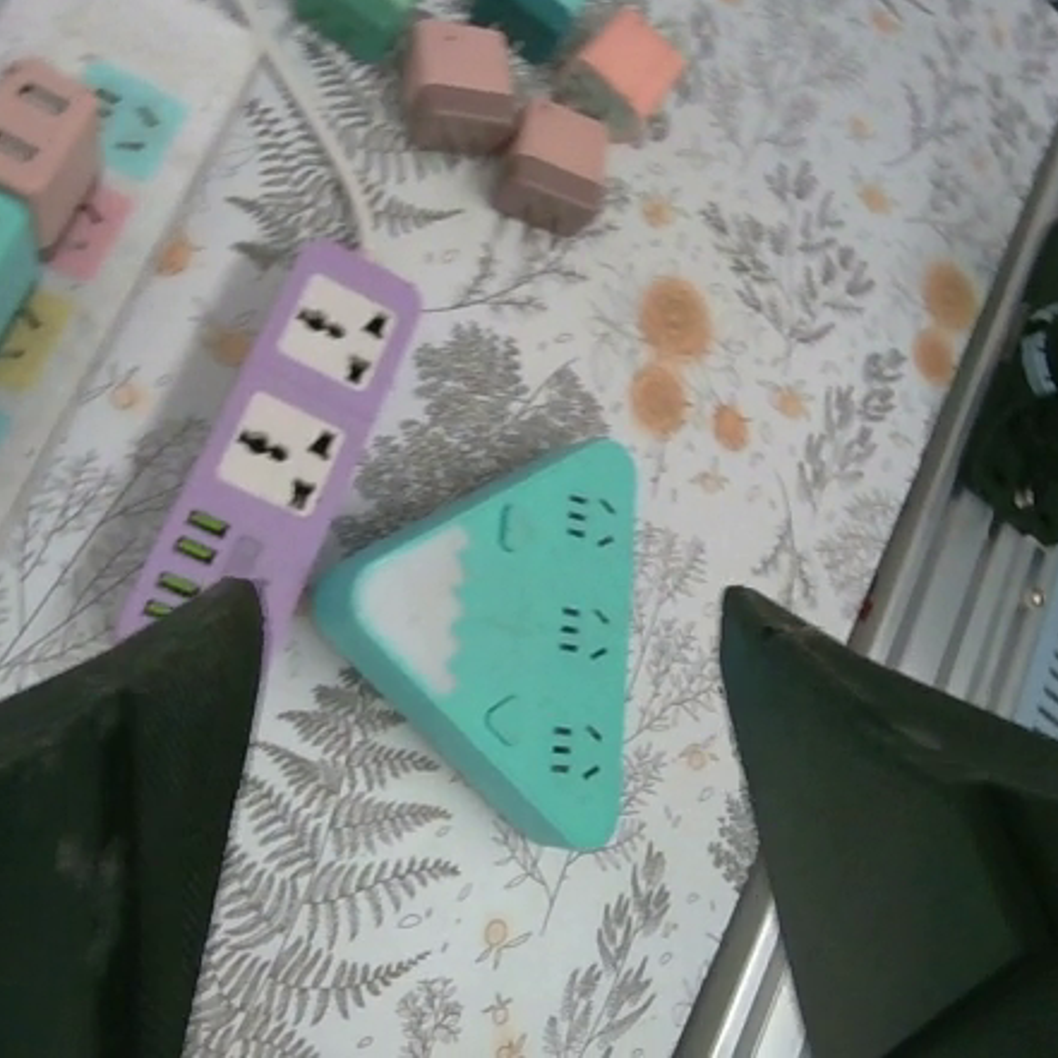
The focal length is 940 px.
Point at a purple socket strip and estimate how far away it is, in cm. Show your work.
Location: (253, 517)
Edges: (212, 434), (346, 493)
Size in the image = sqrt((346 - 212)^2 + (493 - 434)^2) = 146 px
Physical size: about 4.8 cm
Distance from the camera = focal length * physical size / size in the image = 940 * 4.8 / 146 = 30.9 cm
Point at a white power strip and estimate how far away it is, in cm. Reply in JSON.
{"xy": [87, 8], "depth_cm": 32.1}
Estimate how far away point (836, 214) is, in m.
0.482
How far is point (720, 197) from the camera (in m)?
0.455
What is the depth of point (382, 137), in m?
0.390
